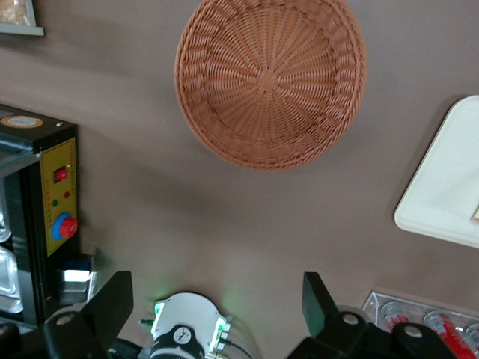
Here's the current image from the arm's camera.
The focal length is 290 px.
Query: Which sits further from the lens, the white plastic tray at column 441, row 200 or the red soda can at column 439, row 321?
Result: The red soda can
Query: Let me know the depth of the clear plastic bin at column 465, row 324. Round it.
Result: 0.67m
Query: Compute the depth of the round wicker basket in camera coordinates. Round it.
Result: 0.49m
